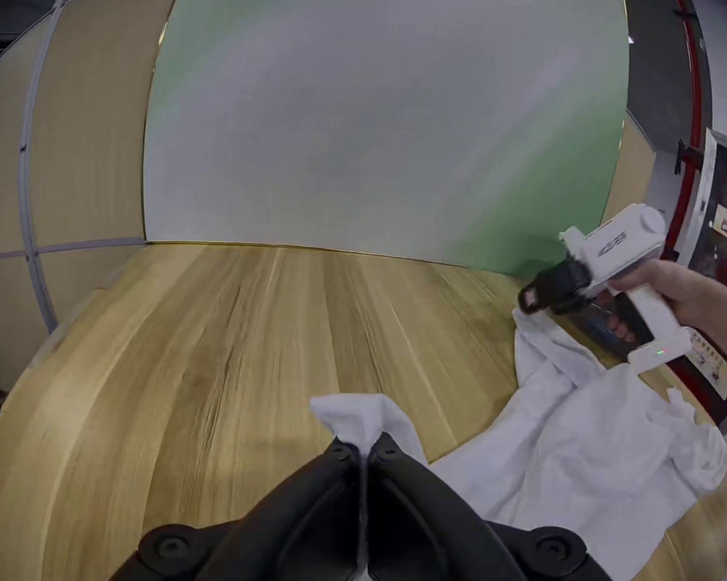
the depth at the point at (263, 306)?
~317 millimeters
How far away does the point at (325, 182) sit from the point where this was shot?
~461 millimeters
What's the straight distance from the point at (277, 459) over to the point at (263, 306)?
~199 millimeters
Where along the depth axis is the point at (277, 459), counting from the camera?
~155 millimeters
How far off is the point at (435, 169) from whoever took this picture?
~487 millimeters
